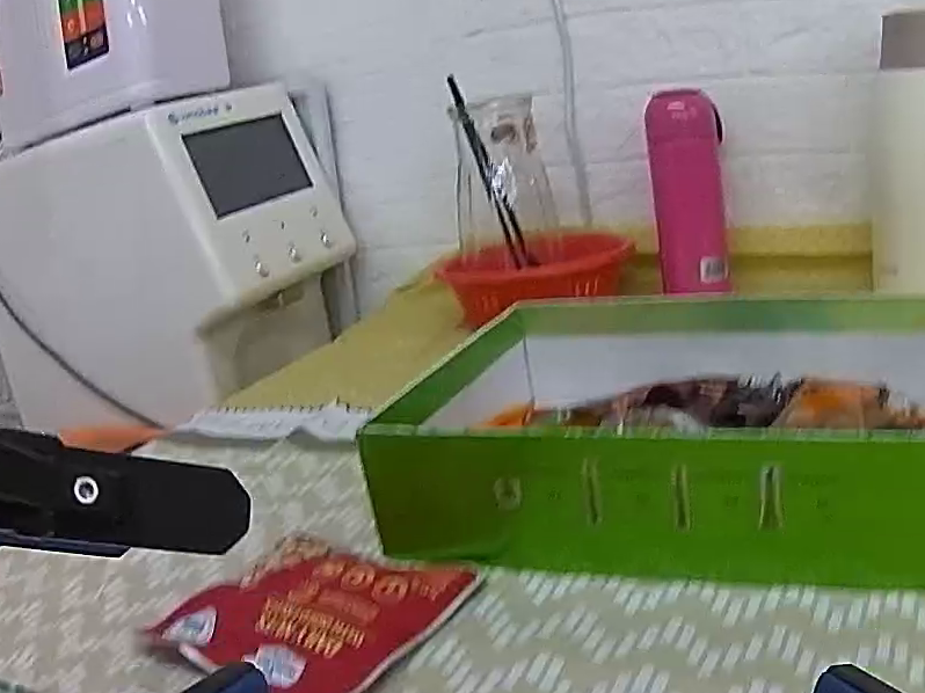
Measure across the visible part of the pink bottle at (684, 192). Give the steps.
Physical span ≈ 6.2 cm
Endpoints: (652, 194), (722, 190)
Span in pixels = sqrt((722 - 652)^2 + (194 - 190)^2) = 70 px
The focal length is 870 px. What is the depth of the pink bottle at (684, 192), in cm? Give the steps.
Distance from the camera = focal length * physical span / span in pixels = 870 * 6.2 / 70 = 77.1 cm
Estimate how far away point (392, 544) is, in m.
0.409
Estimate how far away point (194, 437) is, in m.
0.635
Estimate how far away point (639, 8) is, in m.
0.756
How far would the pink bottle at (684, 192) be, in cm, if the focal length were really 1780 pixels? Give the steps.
Distance from the camera = focal length * physical span / span in pixels = 1780 * 6.2 / 70 = 157.7 cm
